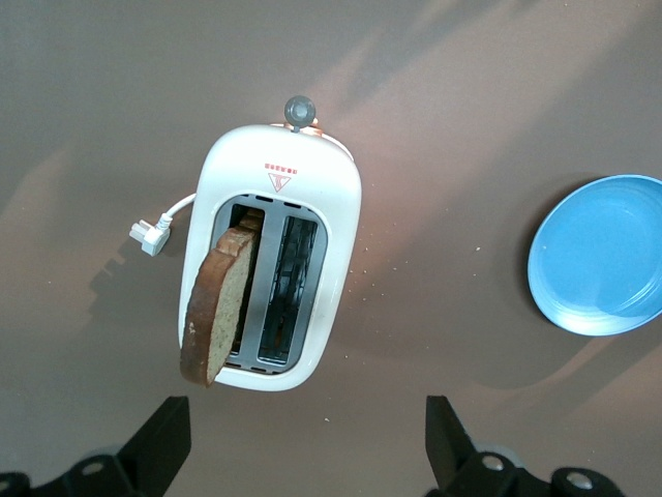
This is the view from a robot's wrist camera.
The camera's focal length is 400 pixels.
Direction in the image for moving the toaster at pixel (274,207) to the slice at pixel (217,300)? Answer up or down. down
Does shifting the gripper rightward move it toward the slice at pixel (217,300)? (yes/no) no
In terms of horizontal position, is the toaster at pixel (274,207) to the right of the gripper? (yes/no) no
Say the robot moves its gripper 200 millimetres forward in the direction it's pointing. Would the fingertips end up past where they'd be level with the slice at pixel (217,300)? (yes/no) yes
